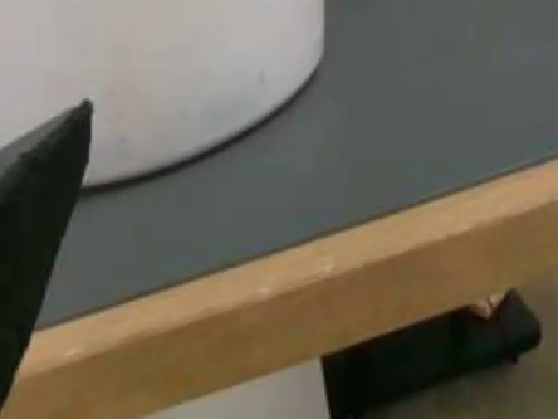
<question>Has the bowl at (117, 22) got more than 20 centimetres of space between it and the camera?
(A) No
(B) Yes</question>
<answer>(B)</answer>
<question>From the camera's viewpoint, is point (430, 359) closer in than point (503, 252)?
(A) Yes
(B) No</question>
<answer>(B)</answer>
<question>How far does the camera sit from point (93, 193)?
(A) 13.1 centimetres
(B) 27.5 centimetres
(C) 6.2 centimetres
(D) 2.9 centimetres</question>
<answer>(B)</answer>
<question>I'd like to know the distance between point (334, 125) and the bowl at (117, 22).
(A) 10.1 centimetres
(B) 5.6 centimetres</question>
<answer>(A)</answer>
